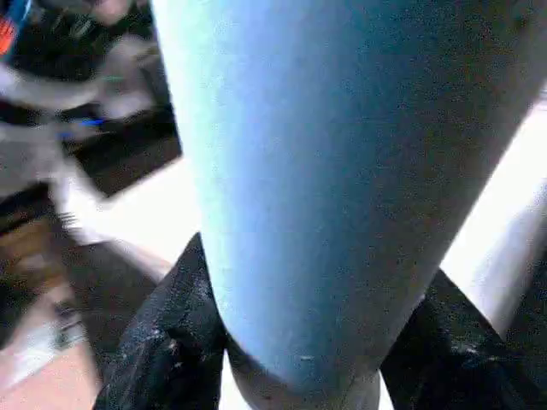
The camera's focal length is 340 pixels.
### How far back from the lens is the leg seen at (325, 172), in centimeters? Round it.
4

### Tell me how far into the scene the point at (349, 286) sits, measured from the camera. In centimeters, please. Round it.
5

### Is the point at (358, 143) at a shallower depth than the point at (157, 328)? (Y/N)
Y

### In the actual world, the point at (419, 366) is how far from the point at (358, 143), in centimeters? Round it.
6

